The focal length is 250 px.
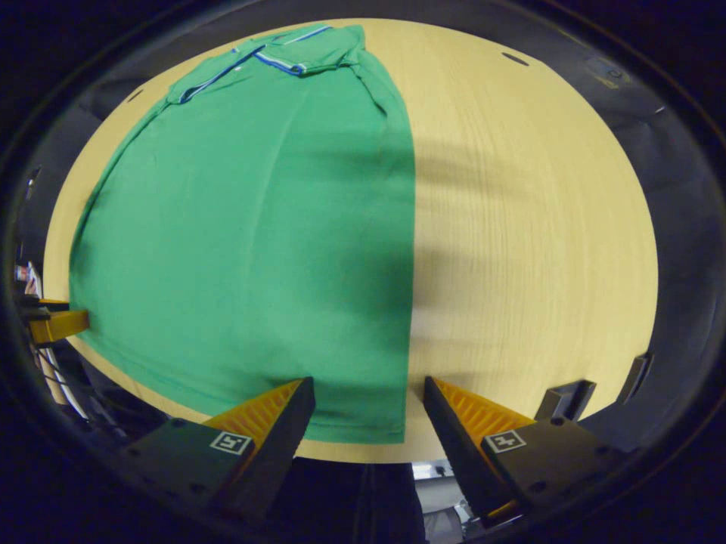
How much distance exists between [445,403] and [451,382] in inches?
1.20

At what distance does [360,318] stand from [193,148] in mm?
209

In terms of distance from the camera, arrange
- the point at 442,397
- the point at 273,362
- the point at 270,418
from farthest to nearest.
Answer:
the point at 273,362
the point at 442,397
the point at 270,418

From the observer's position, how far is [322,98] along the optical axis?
146 mm

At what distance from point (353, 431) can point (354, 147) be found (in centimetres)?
21.4

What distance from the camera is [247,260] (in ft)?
0.438

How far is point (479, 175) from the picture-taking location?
0.139 metres

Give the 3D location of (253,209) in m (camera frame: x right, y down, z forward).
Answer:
(-0.068, -0.045, 0.136)

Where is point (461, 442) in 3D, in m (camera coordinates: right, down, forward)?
(0.040, 0.078, 0.068)

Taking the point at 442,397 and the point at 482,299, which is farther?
the point at 482,299

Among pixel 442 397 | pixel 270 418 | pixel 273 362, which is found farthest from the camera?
pixel 273 362

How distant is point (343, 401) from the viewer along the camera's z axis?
12.8 cm

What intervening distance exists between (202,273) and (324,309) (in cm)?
8.7

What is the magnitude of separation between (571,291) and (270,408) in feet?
0.710

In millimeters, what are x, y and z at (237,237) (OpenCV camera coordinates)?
(-78, -25, 134)

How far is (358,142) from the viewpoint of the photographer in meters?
0.141

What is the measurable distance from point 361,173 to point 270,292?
0.321 feet

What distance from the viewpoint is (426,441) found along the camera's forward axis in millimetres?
126

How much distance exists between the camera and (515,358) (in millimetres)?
129

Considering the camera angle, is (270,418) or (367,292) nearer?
(270,418)

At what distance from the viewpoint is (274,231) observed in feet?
0.442

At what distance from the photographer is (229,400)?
126 mm

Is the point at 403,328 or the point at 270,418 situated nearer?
the point at 270,418
